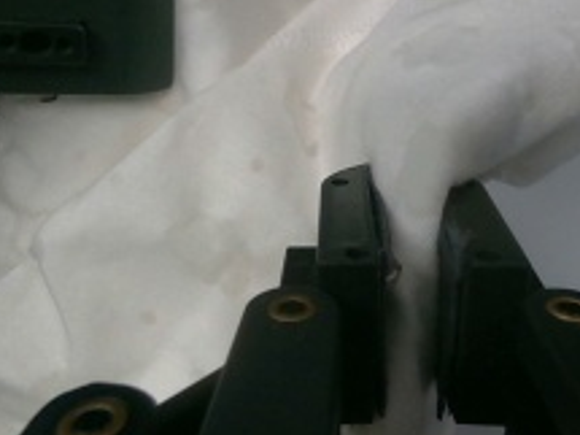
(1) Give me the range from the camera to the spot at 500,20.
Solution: 91 millimeters
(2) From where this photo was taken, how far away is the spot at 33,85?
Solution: 104 millimeters
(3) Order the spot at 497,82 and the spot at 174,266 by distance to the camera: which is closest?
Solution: the spot at 497,82
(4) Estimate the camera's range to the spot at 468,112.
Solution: 84 millimeters
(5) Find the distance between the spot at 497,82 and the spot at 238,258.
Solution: 51 millimeters
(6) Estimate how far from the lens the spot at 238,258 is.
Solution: 101 millimeters
